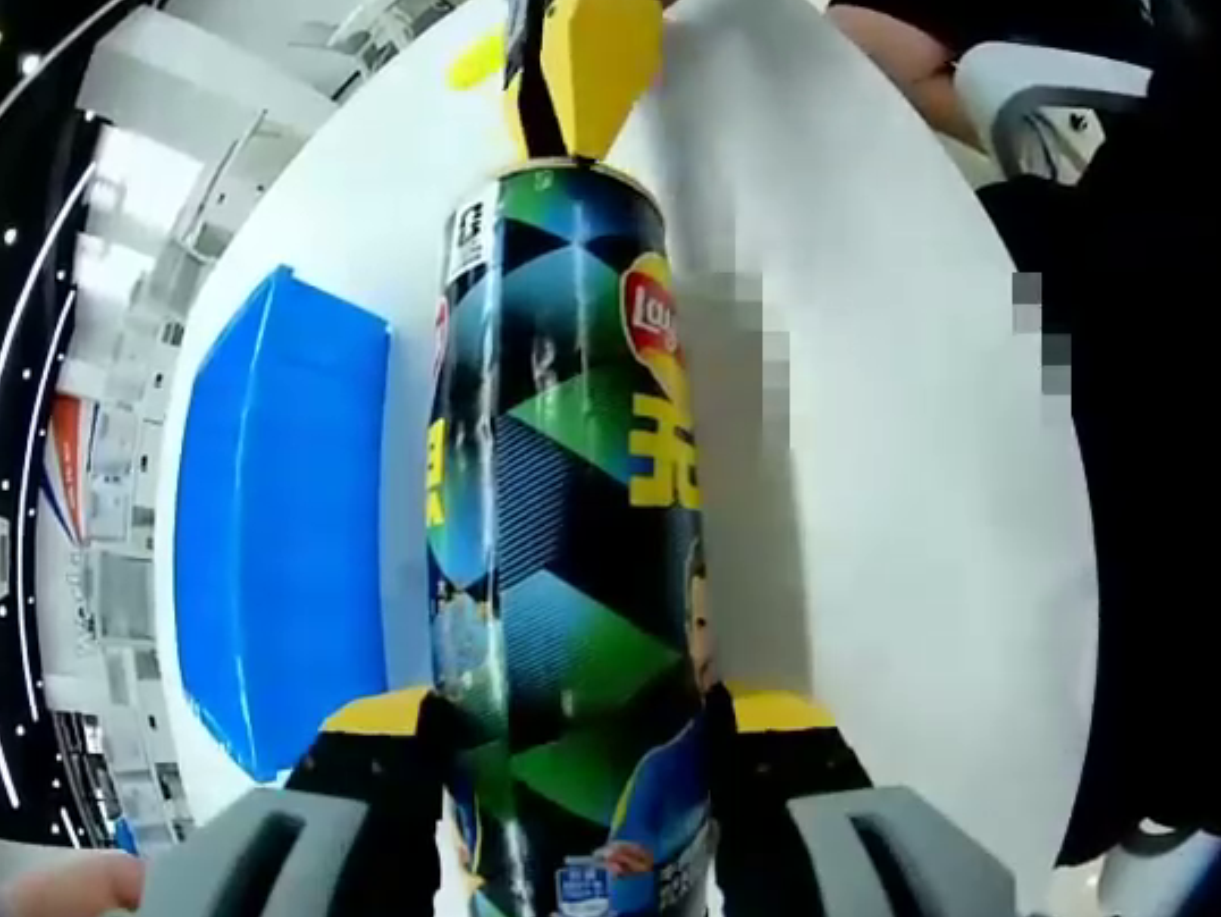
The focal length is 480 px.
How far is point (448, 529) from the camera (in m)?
0.092
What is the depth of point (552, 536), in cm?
8.5
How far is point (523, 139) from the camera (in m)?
0.118
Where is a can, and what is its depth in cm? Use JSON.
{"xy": [566, 550], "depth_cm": 8.5}
